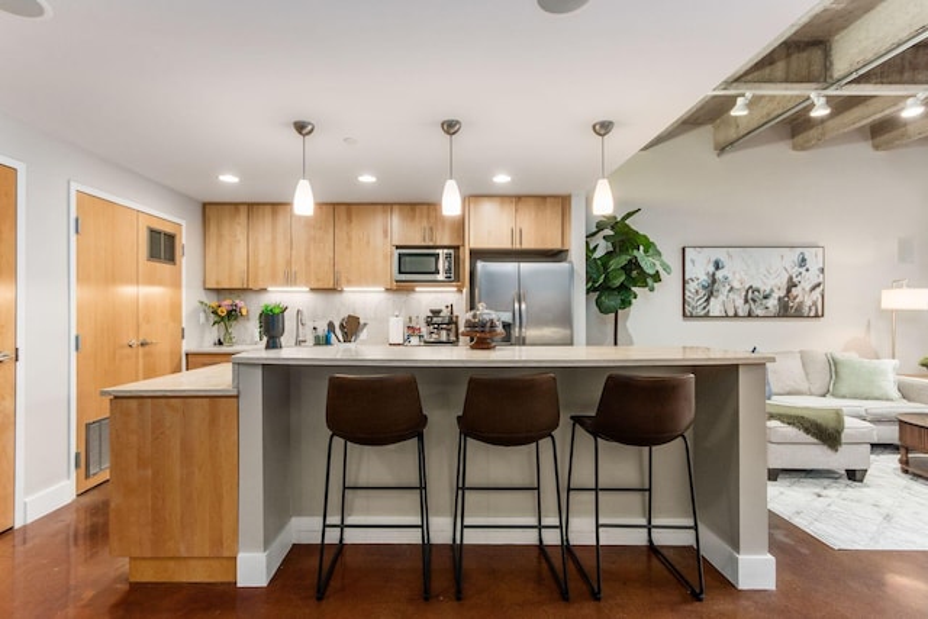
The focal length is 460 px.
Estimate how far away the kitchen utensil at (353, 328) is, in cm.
286.1
